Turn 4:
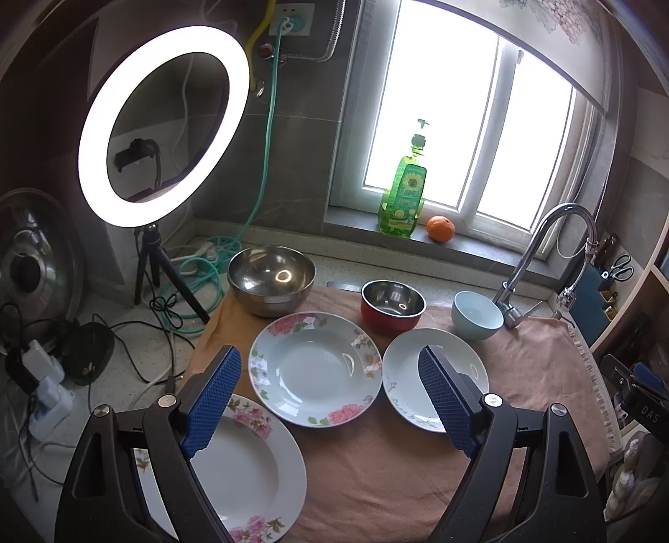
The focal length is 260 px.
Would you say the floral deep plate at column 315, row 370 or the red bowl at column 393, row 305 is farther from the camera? The red bowl is further.
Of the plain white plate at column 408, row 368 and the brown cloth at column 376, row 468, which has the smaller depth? The closer one is the brown cloth.
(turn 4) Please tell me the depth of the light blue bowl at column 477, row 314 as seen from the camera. Maybe 44.6 centimetres.
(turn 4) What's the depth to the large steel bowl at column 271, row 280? Roughly 43.1 centimetres.
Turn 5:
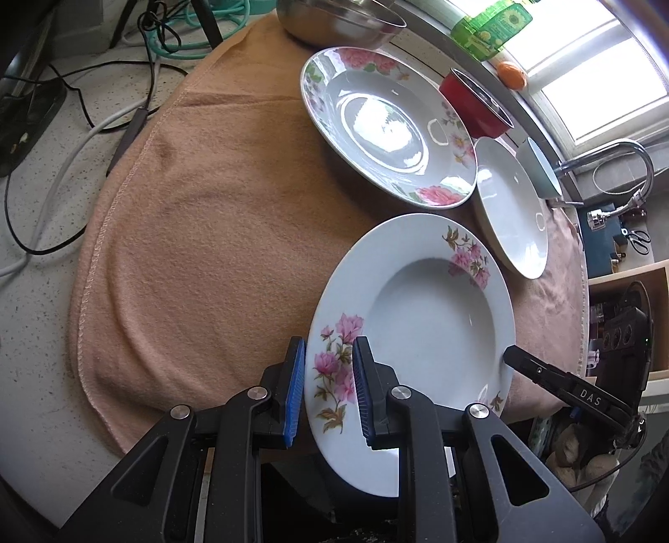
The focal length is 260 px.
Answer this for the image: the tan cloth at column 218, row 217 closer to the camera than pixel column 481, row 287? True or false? true
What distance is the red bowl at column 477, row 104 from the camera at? The camera is 20.2 centimetres from the red bowl at column 477, row 104.
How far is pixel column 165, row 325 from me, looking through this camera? Roughly 11.8 centimetres.
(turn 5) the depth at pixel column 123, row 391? About 10.2 centimetres from the camera.
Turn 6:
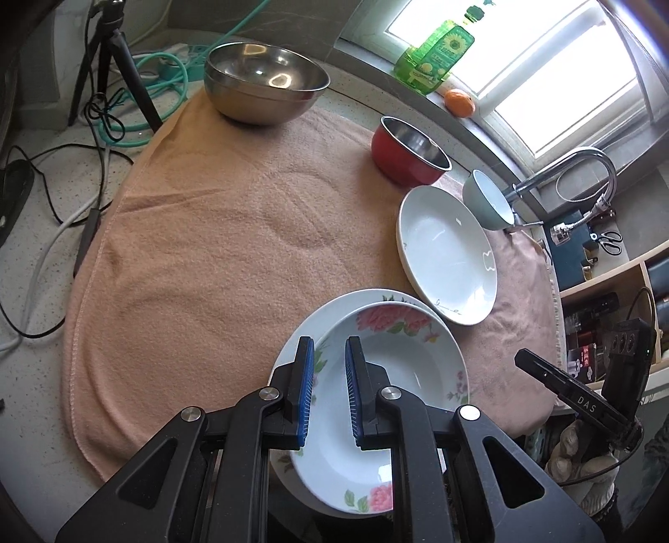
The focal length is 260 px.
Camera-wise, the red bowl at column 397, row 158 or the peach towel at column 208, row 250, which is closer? The nearer one is the peach towel.
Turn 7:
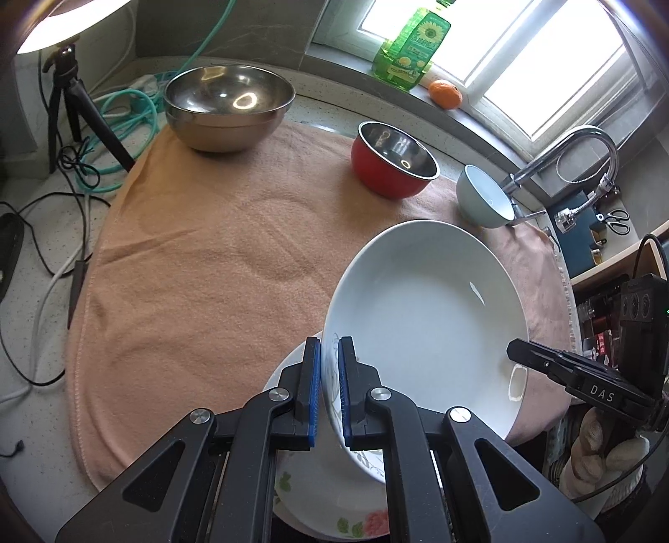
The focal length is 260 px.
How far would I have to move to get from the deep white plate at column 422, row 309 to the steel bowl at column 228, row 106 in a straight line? About 28.9 centimetres.
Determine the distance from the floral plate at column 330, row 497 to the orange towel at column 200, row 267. roughly 22.2 centimetres
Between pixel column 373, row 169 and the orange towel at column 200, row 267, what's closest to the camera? Closer: the orange towel at column 200, row 267
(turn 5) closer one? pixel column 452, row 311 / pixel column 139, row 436 Pixel column 139, row 436 sits closer.
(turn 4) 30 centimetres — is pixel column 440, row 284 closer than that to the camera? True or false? false
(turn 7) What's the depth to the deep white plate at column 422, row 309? 16.6 centimetres.
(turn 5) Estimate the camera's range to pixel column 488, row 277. It's 17.6 centimetres away.
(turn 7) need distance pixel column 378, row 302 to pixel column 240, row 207 Around 15.8 centimetres, point to point.
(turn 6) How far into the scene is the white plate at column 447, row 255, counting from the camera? About 31.0 centimetres from the camera.
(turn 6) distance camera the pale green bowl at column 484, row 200 It's about 31.8 centimetres away.
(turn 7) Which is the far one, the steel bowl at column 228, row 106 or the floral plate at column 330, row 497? Looks like the steel bowl.
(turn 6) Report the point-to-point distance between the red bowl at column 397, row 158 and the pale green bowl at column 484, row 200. My estimate is 16.2 centimetres.
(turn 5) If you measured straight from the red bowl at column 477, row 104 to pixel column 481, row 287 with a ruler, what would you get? 20.8 centimetres or so.
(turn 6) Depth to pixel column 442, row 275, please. Estimated at 29.3 centimetres.
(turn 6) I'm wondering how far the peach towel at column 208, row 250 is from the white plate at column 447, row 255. My estimate is 27.8 centimetres.
